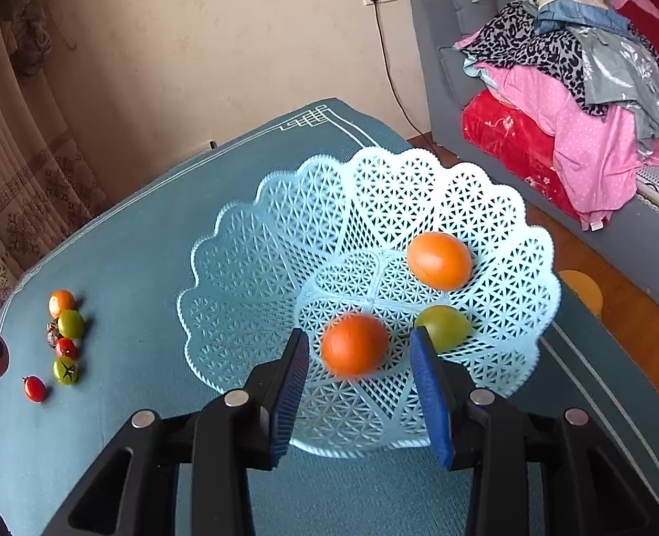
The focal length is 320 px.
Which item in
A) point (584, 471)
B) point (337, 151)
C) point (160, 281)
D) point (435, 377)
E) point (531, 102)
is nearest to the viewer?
point (584, 471)

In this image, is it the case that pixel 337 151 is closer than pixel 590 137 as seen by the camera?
Yes

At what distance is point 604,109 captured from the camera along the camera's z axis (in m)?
0.61

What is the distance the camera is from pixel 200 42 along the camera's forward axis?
102.9cm

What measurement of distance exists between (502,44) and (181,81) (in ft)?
4.55

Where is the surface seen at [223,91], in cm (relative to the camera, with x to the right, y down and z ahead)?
(-48.0, -75.9, 120.9)

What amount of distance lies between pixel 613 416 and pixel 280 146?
1.527 ft

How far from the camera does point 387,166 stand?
243 millimetres

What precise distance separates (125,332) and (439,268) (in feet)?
0.94

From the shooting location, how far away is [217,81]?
3.841 ft

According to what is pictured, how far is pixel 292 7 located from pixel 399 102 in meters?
0.75

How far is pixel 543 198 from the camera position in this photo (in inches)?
41.52

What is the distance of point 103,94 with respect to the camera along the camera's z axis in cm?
98.9

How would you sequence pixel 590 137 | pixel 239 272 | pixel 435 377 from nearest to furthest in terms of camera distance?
1. pixel 435 377
2. pixel 239 272
3. pixel 590 137

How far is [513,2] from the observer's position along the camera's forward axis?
0.92m

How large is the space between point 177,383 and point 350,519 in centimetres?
15.7

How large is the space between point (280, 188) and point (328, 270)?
0.07 metres

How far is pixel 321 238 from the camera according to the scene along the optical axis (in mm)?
253

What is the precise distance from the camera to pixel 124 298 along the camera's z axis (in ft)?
0.99

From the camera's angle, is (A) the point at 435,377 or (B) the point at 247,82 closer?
(A) the point at 435,377

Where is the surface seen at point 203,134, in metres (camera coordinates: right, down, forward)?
(-0.584, -0.592, 1.297)

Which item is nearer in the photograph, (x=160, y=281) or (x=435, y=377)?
(x=435, y=377)

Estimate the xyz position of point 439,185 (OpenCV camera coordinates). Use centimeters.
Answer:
(8.1, -6.2, 22.5)
